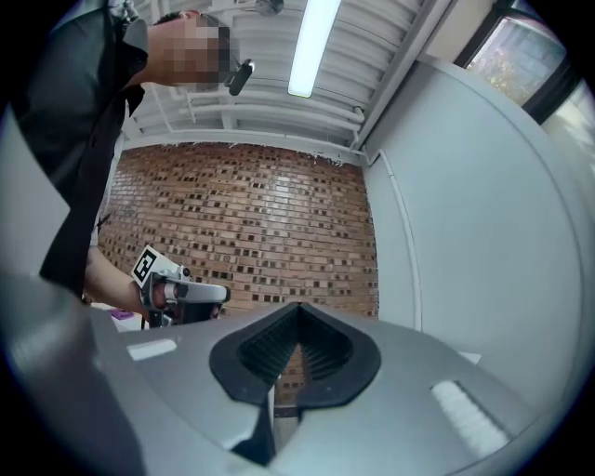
**Question:** Looking at this photo, would you say the point at 324,218 is nearer to the camera than the point at 299,269?
**Answer:** no

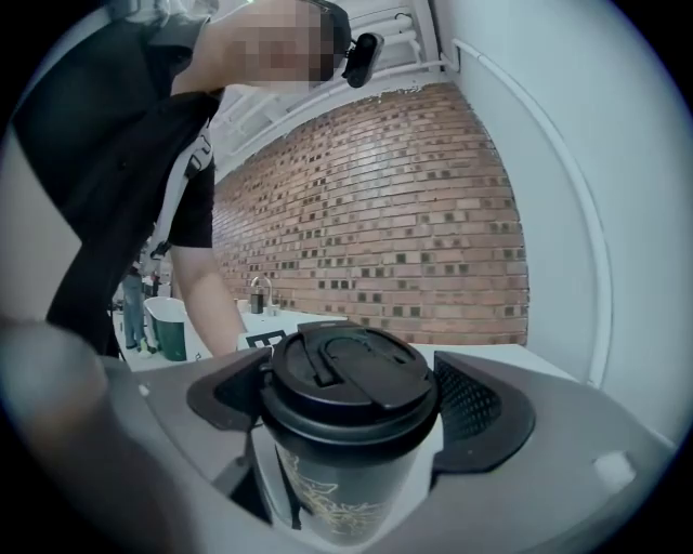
**Question:** Looking at this photo, would you say the point at 240,373 is nearer to the camera than the point at 249,227?
**Answer:** yes

